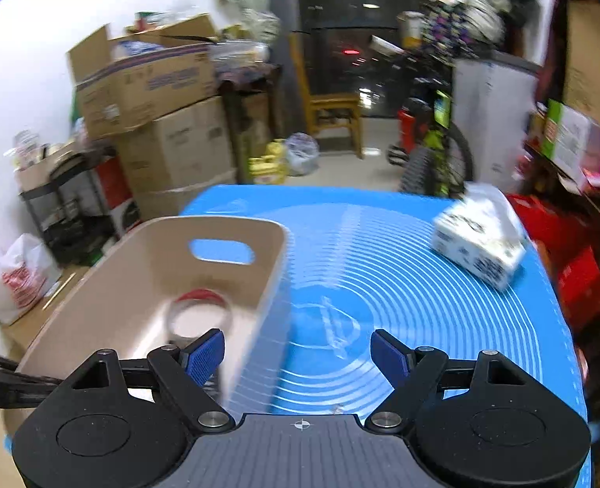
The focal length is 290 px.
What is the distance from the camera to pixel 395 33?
2.242 metres

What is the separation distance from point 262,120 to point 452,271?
1.489 m

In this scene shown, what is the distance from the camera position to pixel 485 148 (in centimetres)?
112.0

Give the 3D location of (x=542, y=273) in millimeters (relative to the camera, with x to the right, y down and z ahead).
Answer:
(374, 36, 337)

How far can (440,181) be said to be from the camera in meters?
0.788

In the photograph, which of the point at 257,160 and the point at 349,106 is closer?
the point at 257,160

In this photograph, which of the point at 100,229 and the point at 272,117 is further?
the point at 272,117

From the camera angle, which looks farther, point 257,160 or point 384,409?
point 257,160

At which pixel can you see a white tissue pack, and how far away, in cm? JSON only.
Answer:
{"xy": [480, 242], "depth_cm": 33.2}

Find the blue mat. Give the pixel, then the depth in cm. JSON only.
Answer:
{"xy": [421, 305], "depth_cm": 32.7}

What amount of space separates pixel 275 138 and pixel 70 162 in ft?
4.213

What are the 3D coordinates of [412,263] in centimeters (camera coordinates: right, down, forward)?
(15.7, 2.5, 39.0)

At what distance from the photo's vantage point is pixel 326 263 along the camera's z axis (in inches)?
16.10

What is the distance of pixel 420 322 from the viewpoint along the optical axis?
308mm

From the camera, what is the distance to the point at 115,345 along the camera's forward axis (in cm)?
27.3

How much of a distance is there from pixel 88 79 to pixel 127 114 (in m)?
0.222

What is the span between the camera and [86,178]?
858 mm

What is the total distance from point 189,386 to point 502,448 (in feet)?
0.249

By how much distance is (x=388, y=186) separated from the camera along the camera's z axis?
5.187ft
